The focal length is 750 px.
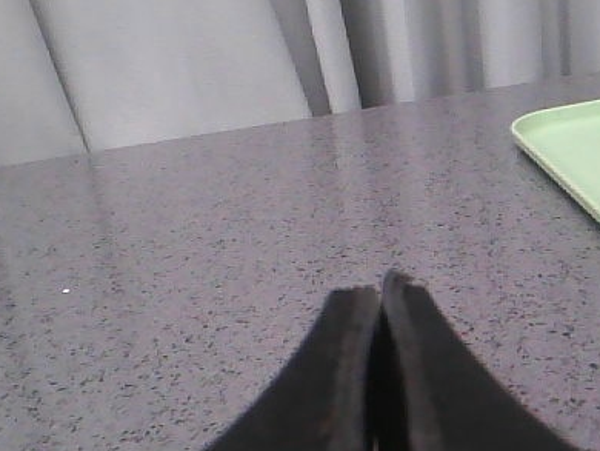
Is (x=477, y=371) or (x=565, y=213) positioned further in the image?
(x=565, y=213)

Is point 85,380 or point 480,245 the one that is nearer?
point 85,380

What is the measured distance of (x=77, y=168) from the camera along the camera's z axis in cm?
63.2

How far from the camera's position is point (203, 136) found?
25.93 inches

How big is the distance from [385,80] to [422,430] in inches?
23.53

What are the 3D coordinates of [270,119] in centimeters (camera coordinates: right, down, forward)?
(-2.6, -9.2, 65.4)

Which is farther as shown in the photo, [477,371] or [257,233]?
[257,233]

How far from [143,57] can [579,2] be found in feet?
1.229

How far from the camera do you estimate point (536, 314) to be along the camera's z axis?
0.991ft

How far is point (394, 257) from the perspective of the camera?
1.225 feet

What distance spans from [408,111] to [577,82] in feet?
0.483

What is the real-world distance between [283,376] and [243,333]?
247 millimetres

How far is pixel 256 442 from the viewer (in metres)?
0.076

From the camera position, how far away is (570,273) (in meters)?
0.325

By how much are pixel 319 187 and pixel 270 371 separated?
0.204m

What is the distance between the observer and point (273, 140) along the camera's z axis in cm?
60.7

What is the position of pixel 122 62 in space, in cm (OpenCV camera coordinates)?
(-14.7, -13.6, 63.9)

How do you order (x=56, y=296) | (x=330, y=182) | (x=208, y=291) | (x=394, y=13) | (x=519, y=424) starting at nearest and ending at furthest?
(x=519, y=424)
(x=208, y=291)
(x=56, y=296)
(x=330, y=182)
(x=394, y=13)

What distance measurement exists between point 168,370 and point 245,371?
34 millimetres

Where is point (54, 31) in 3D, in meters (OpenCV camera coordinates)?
(-0.200, -0.159, 0.633)

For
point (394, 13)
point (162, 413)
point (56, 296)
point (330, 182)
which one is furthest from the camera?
point (394, 13)

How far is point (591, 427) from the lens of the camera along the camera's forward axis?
0.781 ft

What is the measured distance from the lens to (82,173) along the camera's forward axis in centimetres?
61.9
